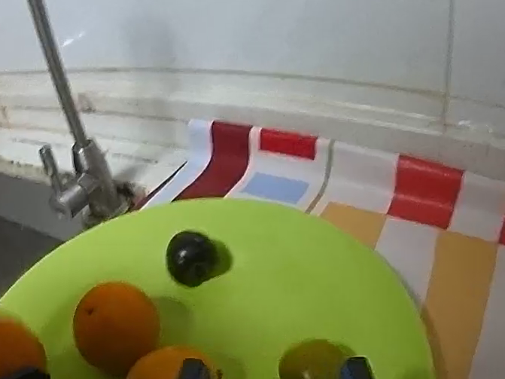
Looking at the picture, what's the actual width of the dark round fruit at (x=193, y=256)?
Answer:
0.027 m
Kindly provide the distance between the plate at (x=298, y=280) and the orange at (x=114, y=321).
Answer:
0.089 m
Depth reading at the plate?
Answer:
0.225 m
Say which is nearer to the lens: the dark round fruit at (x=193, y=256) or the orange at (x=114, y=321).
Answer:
the orange
